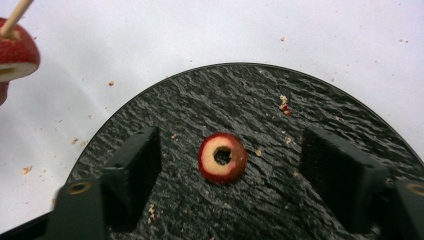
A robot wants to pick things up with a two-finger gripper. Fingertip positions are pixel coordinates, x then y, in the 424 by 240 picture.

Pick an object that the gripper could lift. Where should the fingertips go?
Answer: [[199, 195], [245, 123]]

